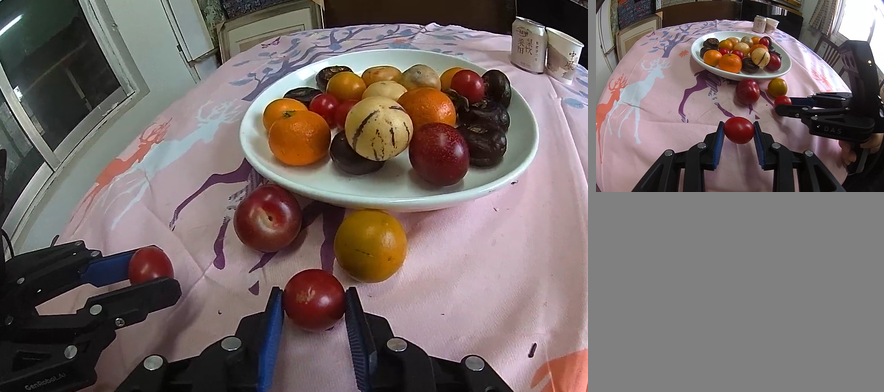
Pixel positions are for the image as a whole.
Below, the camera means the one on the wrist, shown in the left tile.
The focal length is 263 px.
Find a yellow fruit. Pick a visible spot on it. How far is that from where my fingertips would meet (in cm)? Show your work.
Where the fingertips would meet: at (317, 301), depth: about 12.9 cm
Yellow fruit: at (370, 245), depth: about 12.1 cm
Forward = object depth - fingertip depth = 12.1 - 12.9 = -0.8 cm
Right of the fingertips: about 2.4 cm
Down from the fingertips: about -2.9 cm
Distance = sqrt(forward^2 + right^2 + down^2) = sqrt((-0.8)^2 + 2.4^2 + (-2.9)^2) = 3.8 cm
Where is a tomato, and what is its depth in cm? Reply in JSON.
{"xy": [315, 300], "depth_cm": 10.9}
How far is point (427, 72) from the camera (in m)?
0.188
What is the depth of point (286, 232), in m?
0.145
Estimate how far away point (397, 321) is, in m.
0.122
